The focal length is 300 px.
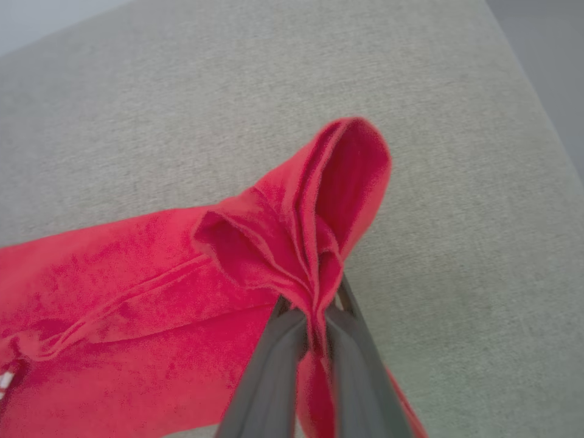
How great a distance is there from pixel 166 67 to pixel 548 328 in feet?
1.13

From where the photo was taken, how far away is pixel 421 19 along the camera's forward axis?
23.1cm

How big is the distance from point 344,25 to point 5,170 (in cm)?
30.5

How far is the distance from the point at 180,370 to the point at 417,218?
0.17 m

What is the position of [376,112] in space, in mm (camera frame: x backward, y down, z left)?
(-227, -79, -63)

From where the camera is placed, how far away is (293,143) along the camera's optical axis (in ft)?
0.74

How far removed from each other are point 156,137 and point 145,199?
5.4cm

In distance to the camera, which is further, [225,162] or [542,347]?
[225,162]

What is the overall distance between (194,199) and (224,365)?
0.384ft

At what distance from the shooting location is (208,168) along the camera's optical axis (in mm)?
232

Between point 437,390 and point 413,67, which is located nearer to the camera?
point 437,390

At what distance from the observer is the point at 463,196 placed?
7.79 inches

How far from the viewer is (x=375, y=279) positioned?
18.8cm

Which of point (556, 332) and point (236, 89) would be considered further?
point (236, 89)

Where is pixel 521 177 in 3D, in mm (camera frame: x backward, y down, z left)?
(-195, -29, -156)

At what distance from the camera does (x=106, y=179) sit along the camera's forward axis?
0.794ft

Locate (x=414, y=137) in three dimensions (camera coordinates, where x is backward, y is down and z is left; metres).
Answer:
(-0.217, -0.059, -0.089)

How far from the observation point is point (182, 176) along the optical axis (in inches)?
9.16

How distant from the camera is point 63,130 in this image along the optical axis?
0.27 meters

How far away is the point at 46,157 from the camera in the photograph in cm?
26.2

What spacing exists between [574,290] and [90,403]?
302mm
